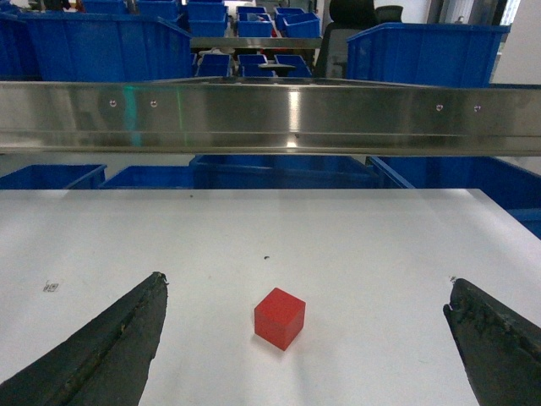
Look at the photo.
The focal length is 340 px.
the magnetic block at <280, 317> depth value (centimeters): 30.1
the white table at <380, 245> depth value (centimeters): 45.2
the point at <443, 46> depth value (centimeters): 92.1
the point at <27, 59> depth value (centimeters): 93.0
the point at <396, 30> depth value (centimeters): 90.0
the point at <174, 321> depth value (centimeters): 33.5
